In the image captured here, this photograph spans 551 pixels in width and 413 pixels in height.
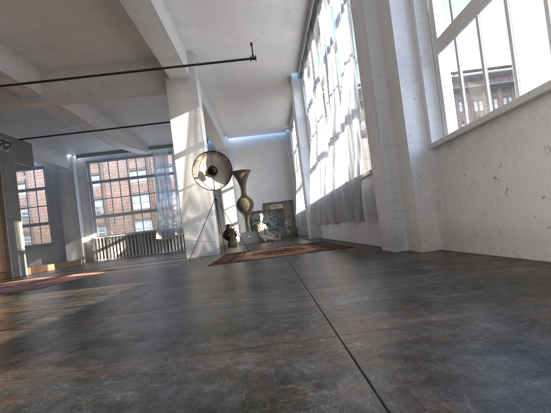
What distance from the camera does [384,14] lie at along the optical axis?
4149mm

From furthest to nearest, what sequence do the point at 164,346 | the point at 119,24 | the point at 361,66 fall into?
1. the point at 119,24
2. the point at 361,66
3. the point at 164,346

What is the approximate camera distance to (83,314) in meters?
2.67

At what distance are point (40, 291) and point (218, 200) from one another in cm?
1306

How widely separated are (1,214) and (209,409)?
11731mm

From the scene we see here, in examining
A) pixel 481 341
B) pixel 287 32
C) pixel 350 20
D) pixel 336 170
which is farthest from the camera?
pixel 287 32

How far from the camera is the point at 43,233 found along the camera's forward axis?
57.8 feet

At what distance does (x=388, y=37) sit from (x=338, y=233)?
15.4ft

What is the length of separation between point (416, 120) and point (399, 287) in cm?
214

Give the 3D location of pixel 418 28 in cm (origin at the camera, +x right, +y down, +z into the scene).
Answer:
(101, -154, 390)

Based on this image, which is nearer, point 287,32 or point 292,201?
point 287,32

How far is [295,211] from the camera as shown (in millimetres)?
17937

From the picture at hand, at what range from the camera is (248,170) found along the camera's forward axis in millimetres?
14905

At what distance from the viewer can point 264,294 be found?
254cm

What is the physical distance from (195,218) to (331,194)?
3249 mm

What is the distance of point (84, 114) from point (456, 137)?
10.3 meters

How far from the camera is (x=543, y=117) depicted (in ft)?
7.66

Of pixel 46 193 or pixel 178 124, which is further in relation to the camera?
pixel 46 193

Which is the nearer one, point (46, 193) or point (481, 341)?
point (481, 341)

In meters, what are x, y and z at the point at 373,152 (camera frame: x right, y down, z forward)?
(0.75, -0.62, 4.65)

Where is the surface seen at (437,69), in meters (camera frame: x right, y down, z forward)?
(1.14, -1.19, 3.84)

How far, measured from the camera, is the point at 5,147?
1095cm

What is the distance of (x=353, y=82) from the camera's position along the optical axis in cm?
543
